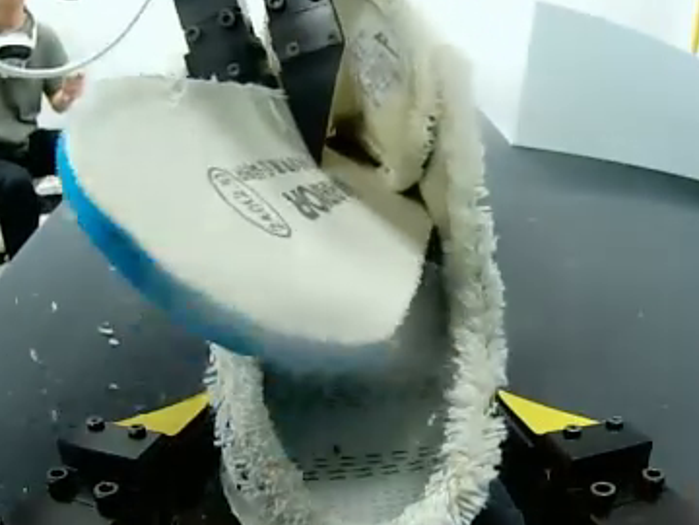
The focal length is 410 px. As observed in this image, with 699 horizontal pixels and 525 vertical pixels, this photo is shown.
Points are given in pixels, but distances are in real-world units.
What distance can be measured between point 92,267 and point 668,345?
0.293 metres

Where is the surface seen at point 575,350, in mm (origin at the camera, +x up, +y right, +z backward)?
(-38, 95, -152)

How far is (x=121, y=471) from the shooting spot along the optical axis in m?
0.063

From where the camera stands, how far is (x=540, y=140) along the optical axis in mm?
349

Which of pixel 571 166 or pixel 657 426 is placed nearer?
pixel 657 426

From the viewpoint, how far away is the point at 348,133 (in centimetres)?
12.5

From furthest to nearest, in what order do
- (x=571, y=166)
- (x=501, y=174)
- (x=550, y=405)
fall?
(x=571, y=166) → (x=501, y=174) → (x=550, y=405)

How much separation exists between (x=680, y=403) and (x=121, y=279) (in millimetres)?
261

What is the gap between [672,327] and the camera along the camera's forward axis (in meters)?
0.161

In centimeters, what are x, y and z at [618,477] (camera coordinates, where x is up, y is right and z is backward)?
(-4.4, 5.4, -6.1)

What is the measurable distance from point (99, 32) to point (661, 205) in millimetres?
1804

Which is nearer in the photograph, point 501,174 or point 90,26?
point 501,174

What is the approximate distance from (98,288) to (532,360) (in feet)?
0.647

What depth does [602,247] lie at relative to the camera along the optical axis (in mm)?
218

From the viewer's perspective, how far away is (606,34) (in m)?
0.277

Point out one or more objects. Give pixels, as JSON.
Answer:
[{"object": "insole", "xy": [243, 234]}]

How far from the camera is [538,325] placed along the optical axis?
0.164 meters

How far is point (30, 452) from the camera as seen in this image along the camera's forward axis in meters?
0.100
